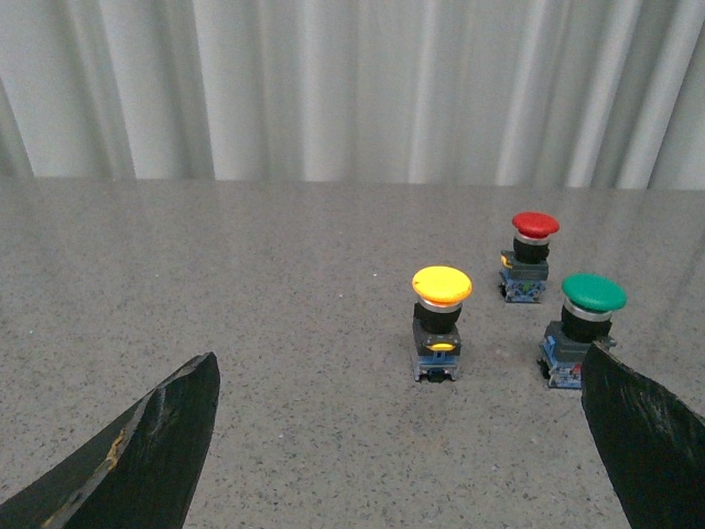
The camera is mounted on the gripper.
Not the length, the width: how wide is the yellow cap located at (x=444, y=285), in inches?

1.5 in.

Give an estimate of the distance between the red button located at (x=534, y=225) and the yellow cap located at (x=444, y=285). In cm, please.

13.3 cm.

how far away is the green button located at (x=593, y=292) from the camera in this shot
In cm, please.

27.0 cm.

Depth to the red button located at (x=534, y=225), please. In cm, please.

36.4 cm.

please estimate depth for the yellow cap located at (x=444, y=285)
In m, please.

0.282 m.

